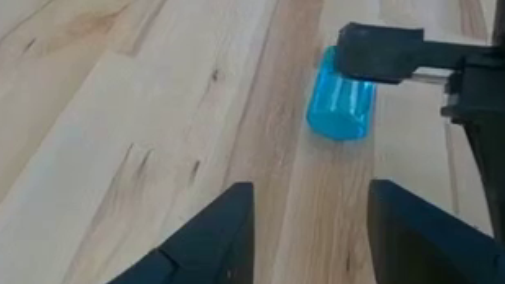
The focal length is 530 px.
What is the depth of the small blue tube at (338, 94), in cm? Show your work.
Physical span ~ 3.8 cm
Opposite edges: (312, 87), (374, 104)
Span in the image = sqrt((374 - 312)**2 + (104 - 87)**2) = 64 px
Depth = focal length * physical span / span in the image = 530 * 3.8 / 64 = 31.5 cm
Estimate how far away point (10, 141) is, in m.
0.273
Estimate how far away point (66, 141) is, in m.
0.278
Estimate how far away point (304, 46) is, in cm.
36.6
